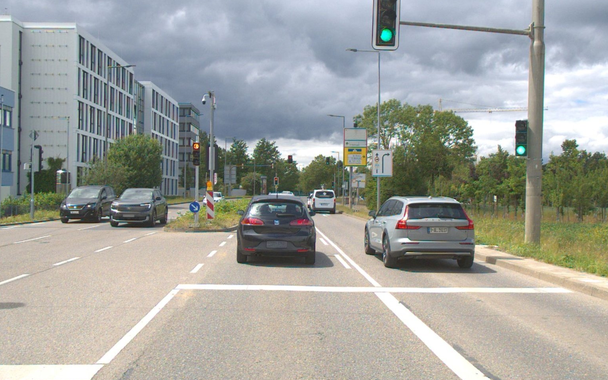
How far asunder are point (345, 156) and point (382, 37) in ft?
152

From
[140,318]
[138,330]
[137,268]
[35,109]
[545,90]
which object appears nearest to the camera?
[138,330]

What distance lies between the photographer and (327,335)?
6981 millimetres

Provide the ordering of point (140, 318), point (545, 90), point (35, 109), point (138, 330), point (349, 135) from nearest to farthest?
point (138, 330), point (140, 318), point (545, 90), point (349, 135), point (35, 109)

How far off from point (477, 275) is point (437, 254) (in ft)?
2.82

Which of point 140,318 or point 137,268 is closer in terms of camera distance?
point 140,318

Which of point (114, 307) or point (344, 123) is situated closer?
point (114, 307)

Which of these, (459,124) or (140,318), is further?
(459,124)

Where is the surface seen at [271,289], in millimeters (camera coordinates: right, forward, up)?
(-527, 10195, -1510)

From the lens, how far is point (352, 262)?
571 inches

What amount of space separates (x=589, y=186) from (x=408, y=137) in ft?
77.8

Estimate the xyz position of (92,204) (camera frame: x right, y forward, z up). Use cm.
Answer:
(-1005, 3021, -67)

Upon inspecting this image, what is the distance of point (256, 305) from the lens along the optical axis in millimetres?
8815

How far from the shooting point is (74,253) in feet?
51.8

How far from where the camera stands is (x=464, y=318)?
8.07 metres

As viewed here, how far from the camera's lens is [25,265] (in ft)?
43.7

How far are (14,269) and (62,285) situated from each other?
9.06 feet

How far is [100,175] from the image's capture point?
4426 centimetres

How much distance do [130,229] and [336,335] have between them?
19.8 metres

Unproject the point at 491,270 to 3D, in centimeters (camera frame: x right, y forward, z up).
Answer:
(380, 1306, -156)

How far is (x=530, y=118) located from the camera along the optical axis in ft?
52.2

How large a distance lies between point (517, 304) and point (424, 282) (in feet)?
8.26

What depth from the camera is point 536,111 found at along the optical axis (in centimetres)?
1581
